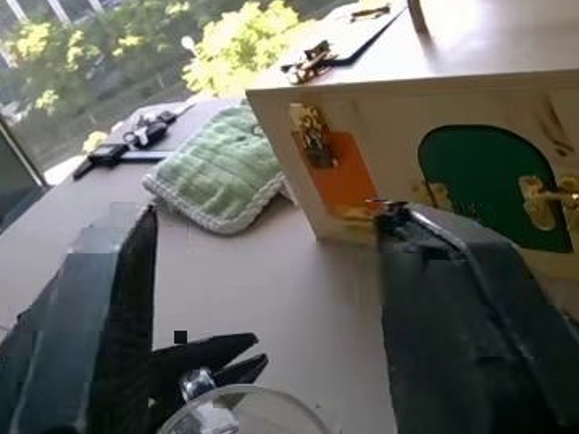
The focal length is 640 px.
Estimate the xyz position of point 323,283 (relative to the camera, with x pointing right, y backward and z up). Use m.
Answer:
(0.022, -0.445, -0.045)

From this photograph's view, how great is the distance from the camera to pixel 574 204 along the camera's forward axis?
328 mm

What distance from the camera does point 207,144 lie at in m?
0.602

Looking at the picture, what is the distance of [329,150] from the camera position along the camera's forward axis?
0.401m

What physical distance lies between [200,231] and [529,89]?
321 mm

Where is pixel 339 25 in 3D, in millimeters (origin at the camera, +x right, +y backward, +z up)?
(32, -422, 127)

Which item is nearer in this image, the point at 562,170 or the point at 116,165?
the point at 562,170

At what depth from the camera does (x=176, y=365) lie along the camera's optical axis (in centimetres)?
30.8

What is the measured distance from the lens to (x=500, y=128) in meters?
0.324

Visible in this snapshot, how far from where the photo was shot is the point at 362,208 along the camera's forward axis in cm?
42.8

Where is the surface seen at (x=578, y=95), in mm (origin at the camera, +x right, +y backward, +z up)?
(124, -292, 53)

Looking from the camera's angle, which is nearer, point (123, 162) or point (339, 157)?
point (339, 157)

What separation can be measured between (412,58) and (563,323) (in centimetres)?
29.4

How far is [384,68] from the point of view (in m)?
0.352

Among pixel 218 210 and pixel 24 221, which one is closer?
pixel 218 210

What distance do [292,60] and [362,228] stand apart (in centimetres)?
12.4

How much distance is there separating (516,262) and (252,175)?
1.545 feet

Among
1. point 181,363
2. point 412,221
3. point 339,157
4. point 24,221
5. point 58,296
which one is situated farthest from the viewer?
point 24,221

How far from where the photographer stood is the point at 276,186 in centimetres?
53.3

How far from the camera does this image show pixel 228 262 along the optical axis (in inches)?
19.85

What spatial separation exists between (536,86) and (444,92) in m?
0.044

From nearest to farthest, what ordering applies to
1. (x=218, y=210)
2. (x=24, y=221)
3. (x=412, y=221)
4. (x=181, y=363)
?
1. (x=412, y=221)
2. (x=181, y=363)
3. (x=218, y=210)
4. (x=24, y=221)

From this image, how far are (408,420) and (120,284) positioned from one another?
0.144 feet
